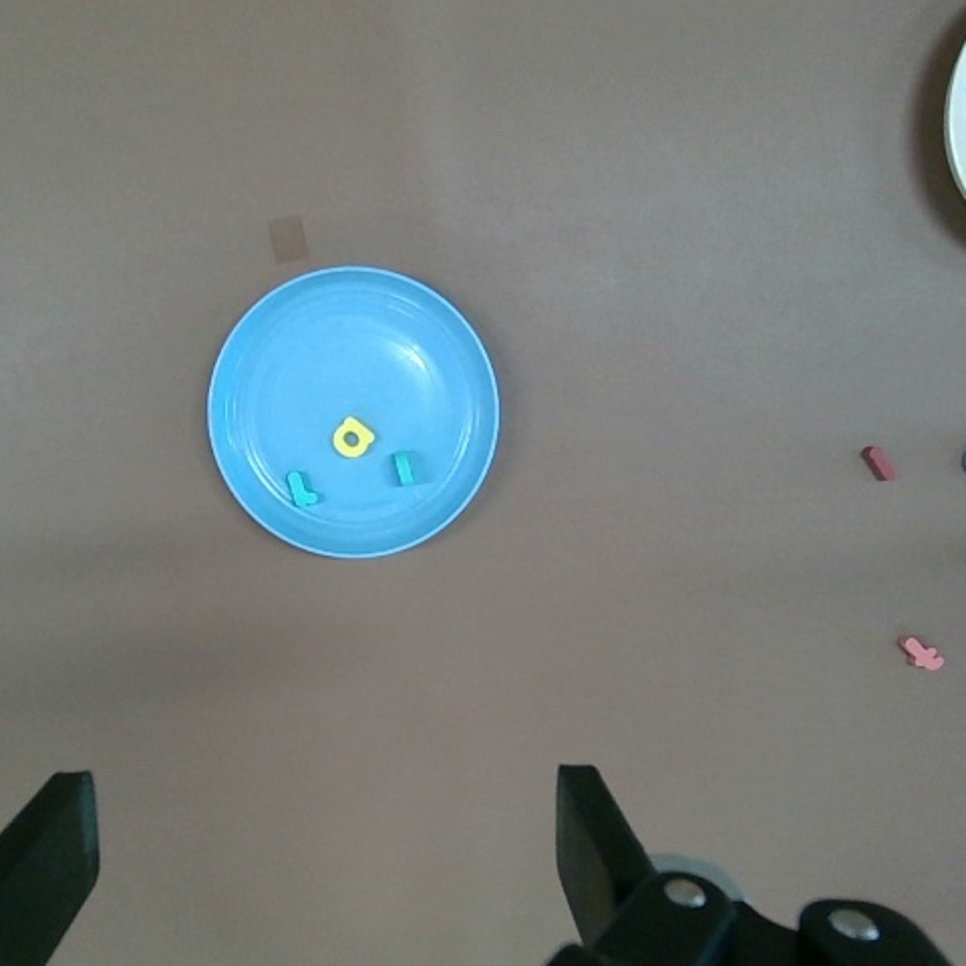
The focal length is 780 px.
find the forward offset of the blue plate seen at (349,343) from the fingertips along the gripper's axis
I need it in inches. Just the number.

15.2

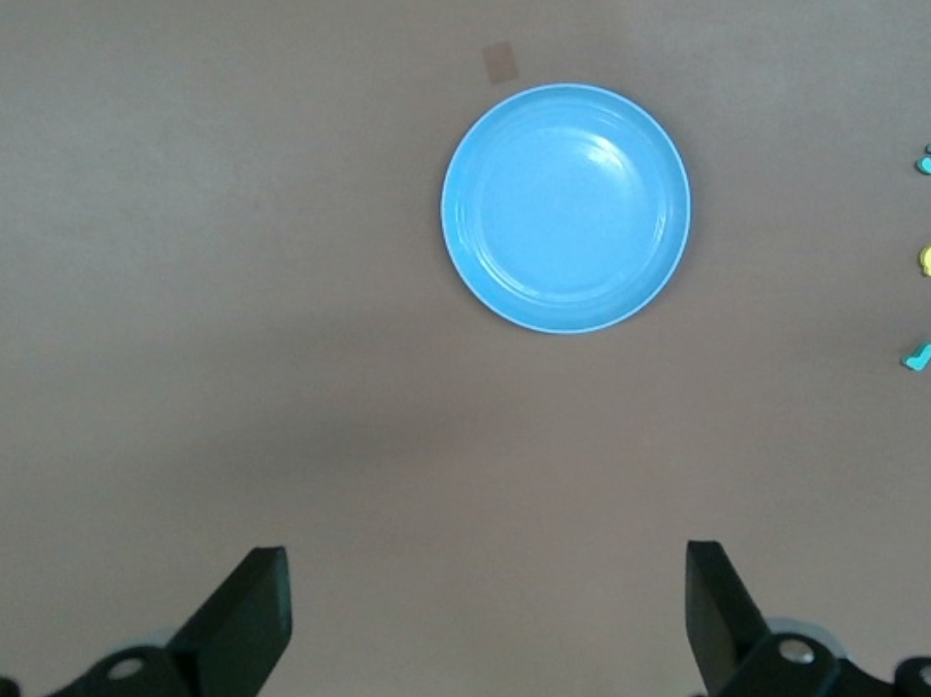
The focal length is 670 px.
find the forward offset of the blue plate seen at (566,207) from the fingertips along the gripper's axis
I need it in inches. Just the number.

15.6

